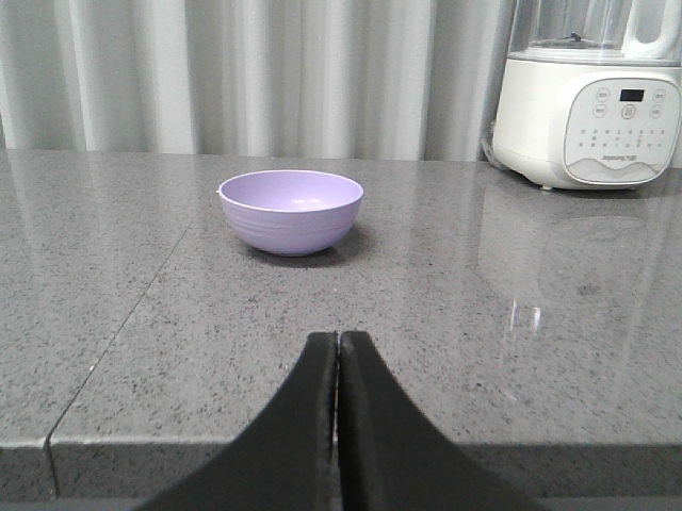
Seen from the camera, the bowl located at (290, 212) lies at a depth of 43.1 cm.
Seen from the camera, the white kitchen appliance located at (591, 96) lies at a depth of 64.3 cm.
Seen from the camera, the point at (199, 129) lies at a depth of 86.5 cm.
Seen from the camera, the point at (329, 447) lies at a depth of 7.6 cm.
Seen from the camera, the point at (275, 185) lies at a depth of 54.7 cm.
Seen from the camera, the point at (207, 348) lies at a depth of 34.7 cm.
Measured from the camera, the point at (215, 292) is 42.0 cm away.
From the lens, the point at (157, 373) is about 32.3 cm away.
